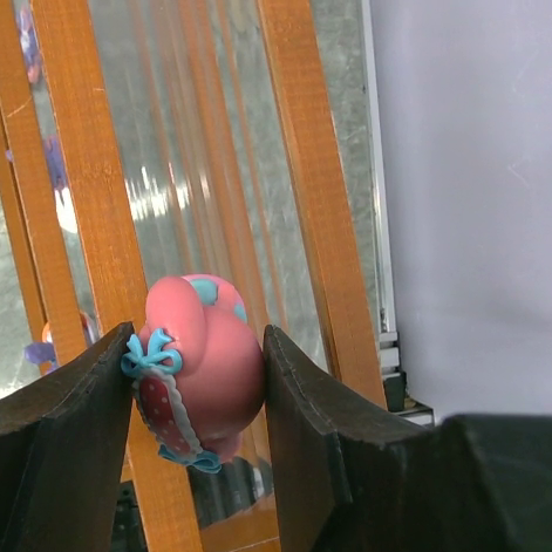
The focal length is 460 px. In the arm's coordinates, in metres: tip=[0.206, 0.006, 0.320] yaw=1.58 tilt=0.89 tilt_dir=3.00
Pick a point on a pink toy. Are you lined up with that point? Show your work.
Pink toy: at (197, 374)
Spot straight below the gripper: (198, 336)
Gap right in the picture ~ -0.004 m
Gap up in the picture ~ -0.006 m
Picture right, in the arm's axes = (cos(yaw), sin(yaw)) = (cos(1.58), sin(1.58)) = (-0.009, 1.000)
Picture up, in the arm's axes = (-sin(yaw), cos(yaw)) = (-1.000, -0.009)
Move = gap right * picture right + gap up * picture up = -0.004 * (-0.009, 1.000) + (-0.006) * (-1.000, -0.009) = (0.006, -0.004) m
Goal = tip + move = (0.206, 0.006) + (0.006, -0.004) = (0.212, 0.002) m
Distance to move = sqrt(0.006**2 + (-0.004)**2) = 0.007 m
Lined up (within 0.02 m)? 0.007 < 0.02, so yes
